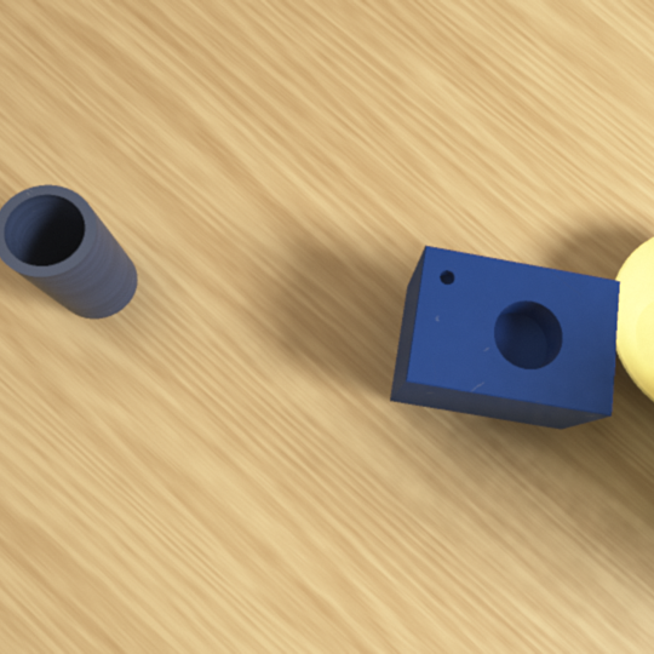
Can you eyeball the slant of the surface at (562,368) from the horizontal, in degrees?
About 0°

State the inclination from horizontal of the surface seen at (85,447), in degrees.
About 0°

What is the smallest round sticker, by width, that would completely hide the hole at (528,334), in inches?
About 1.2 in

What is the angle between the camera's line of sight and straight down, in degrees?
About 14°

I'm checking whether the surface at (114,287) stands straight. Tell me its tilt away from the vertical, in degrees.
About 0°

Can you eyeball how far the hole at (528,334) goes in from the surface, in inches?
About 0.8 in

